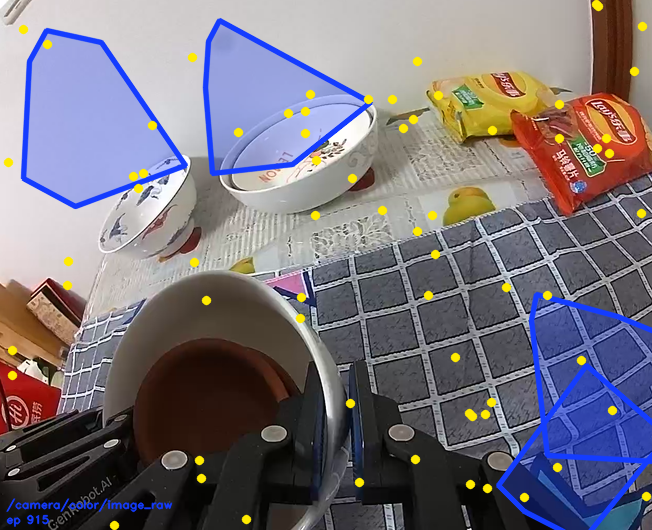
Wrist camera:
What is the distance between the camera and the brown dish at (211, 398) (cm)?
11.7
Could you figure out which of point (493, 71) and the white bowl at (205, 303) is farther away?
point (493, 71)
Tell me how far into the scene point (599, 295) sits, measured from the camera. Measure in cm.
18.3
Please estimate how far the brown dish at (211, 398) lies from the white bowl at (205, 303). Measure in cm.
4.5
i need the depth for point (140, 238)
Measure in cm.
34.0
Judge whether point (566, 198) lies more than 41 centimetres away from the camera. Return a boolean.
false
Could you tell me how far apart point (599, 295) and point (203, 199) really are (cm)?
52.1
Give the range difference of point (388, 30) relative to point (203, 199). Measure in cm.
-14.2
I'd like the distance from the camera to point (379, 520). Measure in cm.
15.9
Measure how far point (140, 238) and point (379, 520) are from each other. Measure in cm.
37.4
